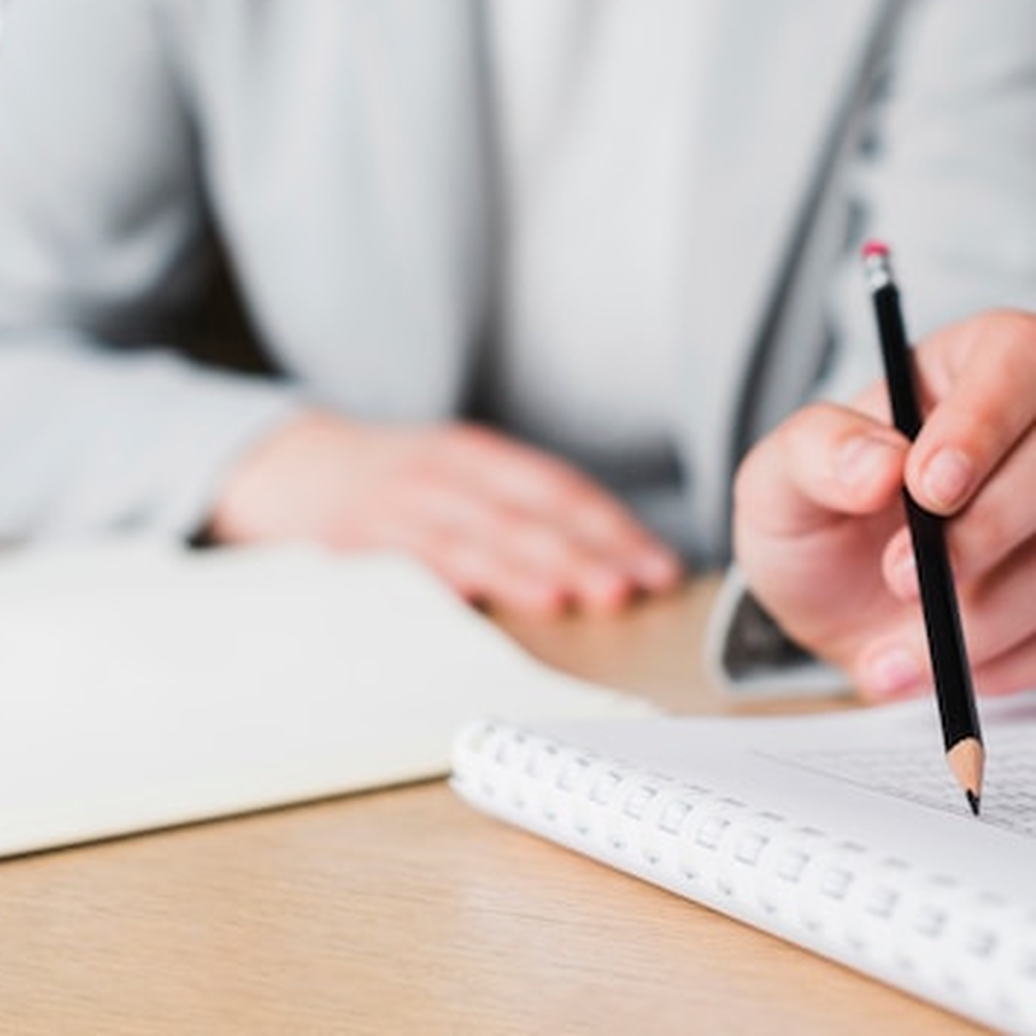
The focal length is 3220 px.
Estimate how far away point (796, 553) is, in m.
0.923
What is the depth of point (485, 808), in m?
0.826
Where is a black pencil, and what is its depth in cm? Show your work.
Pixel: (928, 547)
Opposite edges: (876, 247), (975, 811)
Apparent span = √((975 - 876)² + (811 - 247)²) = 573 px
True span ≈ 14.5 cm
Depth = focal length · true span / apparent span = 3220 · 14.5 / 573 = 81.5 cm
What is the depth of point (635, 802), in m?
0.779
